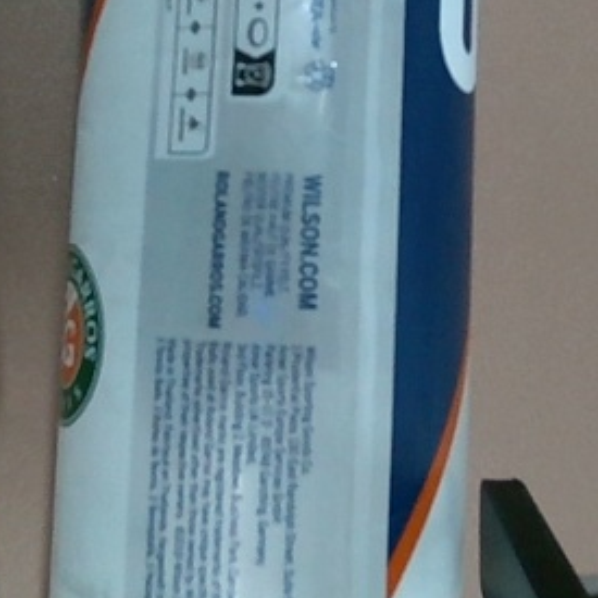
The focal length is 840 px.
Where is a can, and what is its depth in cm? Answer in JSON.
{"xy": [264, 438], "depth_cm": 13.8}
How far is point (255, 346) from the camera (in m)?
0.14
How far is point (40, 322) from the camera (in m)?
0.18
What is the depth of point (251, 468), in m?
0.14
